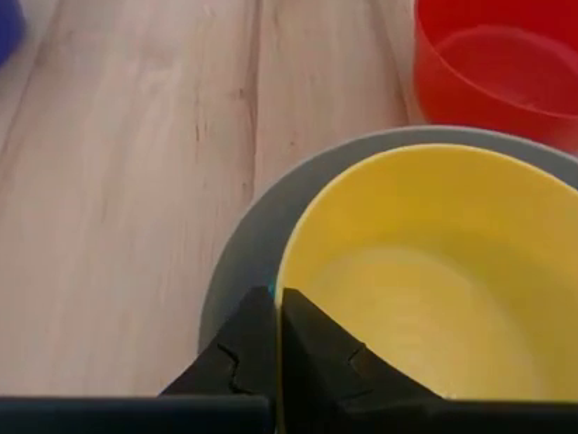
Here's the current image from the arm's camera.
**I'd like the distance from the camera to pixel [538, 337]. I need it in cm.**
14.7

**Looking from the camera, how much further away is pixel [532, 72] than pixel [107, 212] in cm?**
5.1

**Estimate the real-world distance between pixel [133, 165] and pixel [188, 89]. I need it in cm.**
5.7

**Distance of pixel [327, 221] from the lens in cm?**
13.1

